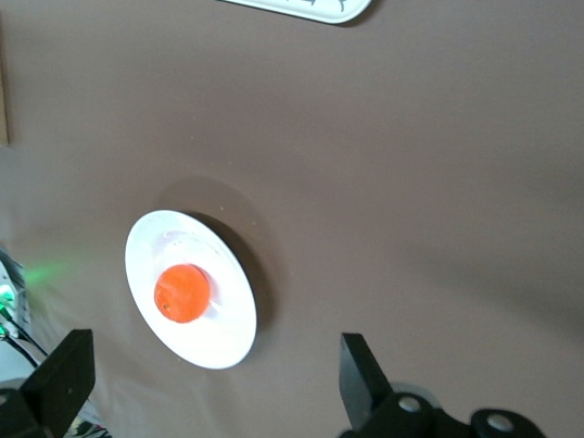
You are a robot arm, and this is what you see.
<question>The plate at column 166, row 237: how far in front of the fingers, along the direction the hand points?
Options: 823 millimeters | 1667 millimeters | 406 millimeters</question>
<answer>406 millimeters</answer>
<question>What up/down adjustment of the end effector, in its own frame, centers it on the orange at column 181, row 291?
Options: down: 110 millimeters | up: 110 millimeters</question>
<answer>down: 110 millimeters</answer>
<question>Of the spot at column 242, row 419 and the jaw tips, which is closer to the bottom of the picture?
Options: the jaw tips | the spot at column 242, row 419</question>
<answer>the spot at column 242, row 419</answer>
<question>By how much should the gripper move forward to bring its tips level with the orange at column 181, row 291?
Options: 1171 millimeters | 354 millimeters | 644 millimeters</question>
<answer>354 millimeters</answer>
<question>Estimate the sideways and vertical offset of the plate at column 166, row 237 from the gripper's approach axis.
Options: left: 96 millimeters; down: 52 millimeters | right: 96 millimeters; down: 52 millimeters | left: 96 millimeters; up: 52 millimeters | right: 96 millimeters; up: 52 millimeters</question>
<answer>left: 96 millimeters; down: 52 millimeters</answer>
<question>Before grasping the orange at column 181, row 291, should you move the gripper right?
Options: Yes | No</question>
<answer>No</answer>
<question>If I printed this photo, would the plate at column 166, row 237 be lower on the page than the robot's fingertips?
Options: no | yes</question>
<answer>no</answer>
